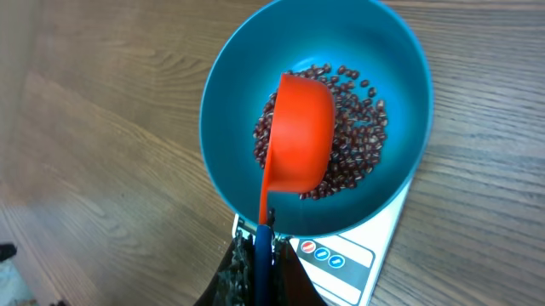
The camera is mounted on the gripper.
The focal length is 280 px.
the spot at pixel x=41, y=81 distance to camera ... 631 mm.
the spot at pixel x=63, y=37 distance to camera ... 591 mm.
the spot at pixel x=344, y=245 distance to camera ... 241 mm.
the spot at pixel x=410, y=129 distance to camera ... 186 mm.
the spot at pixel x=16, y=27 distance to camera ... 682 mm.
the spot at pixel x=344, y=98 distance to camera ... 227 mm.
